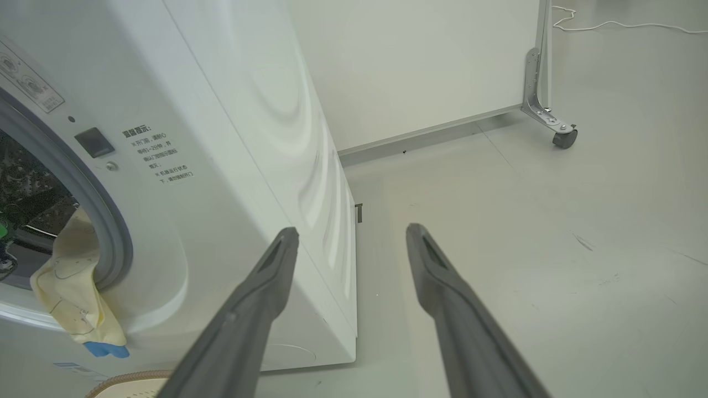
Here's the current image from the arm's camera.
**What's the length of the vector from pixel (487, 71) to the caster at (564, 137), in meters? Reply in plain English.**
~0.256 m

**Please report the distance between the lens and pixel (631, 171). Report lengths in meters. Reply in plain English.**
Looks like 0.562 m.

**Work out how far the caster at (564, 137) is from the camera's viewpoint. Report lengths in meters. Reply in plain English.**
It's 0.666 m away.

